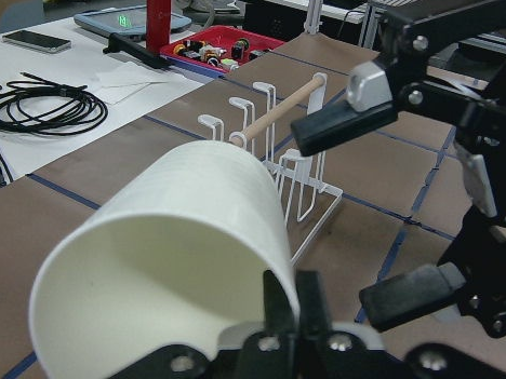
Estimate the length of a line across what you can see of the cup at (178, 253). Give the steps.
True size ≈ 8.2 cm
Edges: (35, 278), (286, 236)
Apparent size = √((286 − 35)² + (278 − 236)²) = 254 px
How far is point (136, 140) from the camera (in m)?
0.808
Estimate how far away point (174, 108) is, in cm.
92.4
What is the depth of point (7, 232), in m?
0.591
